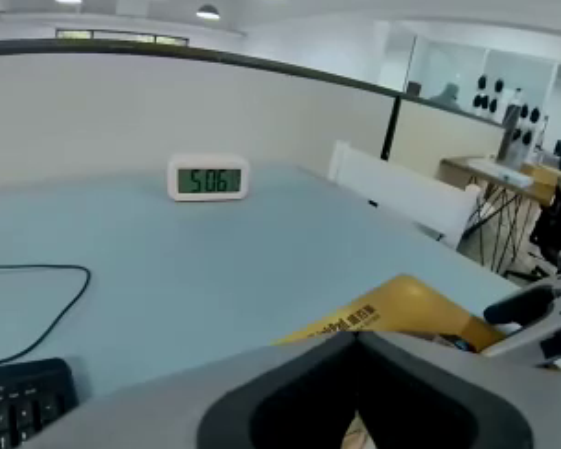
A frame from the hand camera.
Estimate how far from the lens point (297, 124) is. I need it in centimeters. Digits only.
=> 75.1
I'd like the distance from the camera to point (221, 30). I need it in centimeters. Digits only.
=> 575.7
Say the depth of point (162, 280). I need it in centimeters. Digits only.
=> 31.5
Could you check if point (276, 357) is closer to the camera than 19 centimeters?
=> Yes.
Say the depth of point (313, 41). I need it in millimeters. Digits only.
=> 4413
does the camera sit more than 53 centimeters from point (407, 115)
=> Yes.
